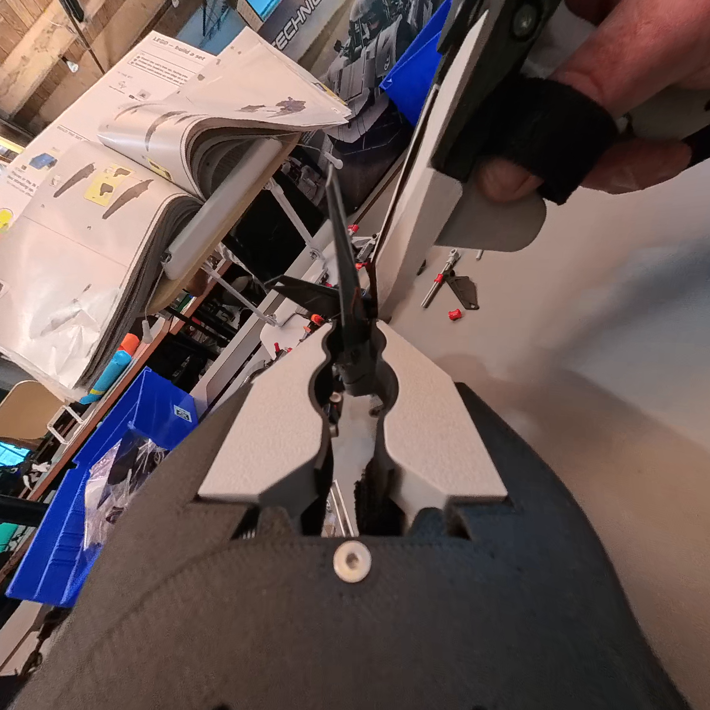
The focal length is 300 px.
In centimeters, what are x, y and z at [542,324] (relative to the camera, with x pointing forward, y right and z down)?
(18.5, 11.7, -1.9)

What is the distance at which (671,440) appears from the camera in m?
0.121

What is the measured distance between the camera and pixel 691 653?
0.093 m

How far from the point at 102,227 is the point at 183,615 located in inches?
15.66

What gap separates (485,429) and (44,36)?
634.2 centimetres

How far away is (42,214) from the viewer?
335mm

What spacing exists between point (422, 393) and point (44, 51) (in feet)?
20.697

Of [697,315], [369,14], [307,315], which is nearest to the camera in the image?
[697,315]

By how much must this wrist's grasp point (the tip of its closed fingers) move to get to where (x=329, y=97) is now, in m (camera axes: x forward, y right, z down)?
(0.239, -0.033, -0.321)

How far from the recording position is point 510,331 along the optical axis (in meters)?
0.198

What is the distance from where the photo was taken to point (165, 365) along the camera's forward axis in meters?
1.940

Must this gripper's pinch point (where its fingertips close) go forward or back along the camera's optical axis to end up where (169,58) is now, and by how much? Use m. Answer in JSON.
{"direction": "forward", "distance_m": 0.271}

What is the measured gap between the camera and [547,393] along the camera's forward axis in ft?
0.532

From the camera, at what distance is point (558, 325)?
0.583ft

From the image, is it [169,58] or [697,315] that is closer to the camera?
[697,315]

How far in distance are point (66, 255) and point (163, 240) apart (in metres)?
0.107

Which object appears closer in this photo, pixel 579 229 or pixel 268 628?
pixel 268 628

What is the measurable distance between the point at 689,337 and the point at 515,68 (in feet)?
0.452

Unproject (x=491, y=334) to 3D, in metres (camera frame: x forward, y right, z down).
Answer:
(0.206, 0.094, -0.014)

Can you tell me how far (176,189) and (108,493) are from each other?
378 millimetres

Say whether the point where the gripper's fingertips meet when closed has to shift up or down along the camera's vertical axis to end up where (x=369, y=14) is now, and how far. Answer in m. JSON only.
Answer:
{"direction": "up", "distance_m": 0.517}

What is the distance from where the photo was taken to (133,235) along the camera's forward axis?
0.982 ft

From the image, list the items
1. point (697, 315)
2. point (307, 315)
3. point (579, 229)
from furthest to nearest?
point (307, 315)
point (579, 229)
point (697, 315)

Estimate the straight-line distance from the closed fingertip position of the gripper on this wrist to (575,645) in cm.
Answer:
12.8

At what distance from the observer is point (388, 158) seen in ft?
1.777

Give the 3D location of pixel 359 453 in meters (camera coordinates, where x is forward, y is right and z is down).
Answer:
(0.229, 0.003, 0.076)
